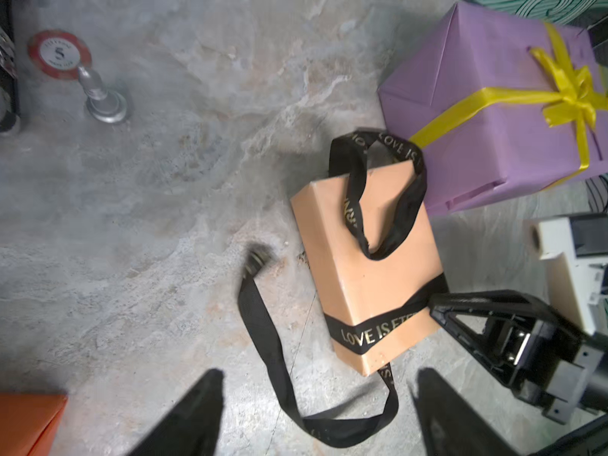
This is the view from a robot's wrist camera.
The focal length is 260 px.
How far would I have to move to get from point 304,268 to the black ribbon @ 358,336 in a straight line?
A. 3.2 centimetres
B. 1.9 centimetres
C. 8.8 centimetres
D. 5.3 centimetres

C

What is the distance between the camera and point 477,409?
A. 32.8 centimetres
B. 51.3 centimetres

A

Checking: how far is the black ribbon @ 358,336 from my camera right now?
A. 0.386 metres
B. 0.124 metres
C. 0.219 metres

C

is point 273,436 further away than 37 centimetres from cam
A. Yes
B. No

B

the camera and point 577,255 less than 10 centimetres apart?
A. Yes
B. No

B

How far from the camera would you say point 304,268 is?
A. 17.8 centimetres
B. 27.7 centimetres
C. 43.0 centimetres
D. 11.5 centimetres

B

